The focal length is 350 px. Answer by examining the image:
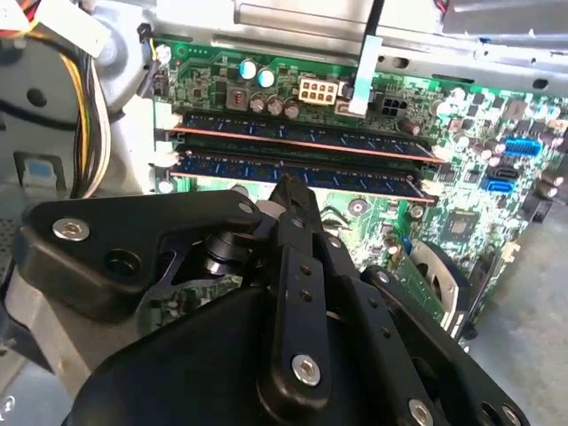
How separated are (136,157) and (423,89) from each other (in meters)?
0.169

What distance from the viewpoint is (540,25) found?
122 mm

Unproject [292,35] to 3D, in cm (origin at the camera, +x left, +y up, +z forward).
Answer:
(-0.5, 9.4, 18.6)

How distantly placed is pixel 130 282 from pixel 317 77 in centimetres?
15.1

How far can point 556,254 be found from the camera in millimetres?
215

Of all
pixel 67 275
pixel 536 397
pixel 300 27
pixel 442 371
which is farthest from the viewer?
pixel 536 397

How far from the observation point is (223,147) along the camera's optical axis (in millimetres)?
192

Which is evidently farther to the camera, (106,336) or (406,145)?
(406,145)

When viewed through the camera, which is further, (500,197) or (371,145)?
(500,197)

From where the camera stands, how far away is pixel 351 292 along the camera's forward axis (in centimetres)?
9.2

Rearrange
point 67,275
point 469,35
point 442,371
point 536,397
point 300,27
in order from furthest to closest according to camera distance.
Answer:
point 536,397 → point 300,27 → point 469,35 → point 442,371 → point 67,275

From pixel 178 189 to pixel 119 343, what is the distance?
0.155m

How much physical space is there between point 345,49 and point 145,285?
169mm

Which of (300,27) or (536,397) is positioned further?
(536,397)

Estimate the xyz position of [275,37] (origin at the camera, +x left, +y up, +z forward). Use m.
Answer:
(0.004, 0.092, 0.185)

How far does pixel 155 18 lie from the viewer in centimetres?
17.3

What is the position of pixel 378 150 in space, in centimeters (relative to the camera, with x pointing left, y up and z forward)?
(-4.8, 3.1, 17.6)

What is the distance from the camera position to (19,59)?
182 mm

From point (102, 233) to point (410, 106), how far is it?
0.572 feet

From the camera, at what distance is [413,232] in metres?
0.233

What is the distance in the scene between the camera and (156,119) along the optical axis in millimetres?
190

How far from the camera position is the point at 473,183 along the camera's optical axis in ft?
0.716

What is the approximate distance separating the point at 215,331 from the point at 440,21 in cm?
20.1
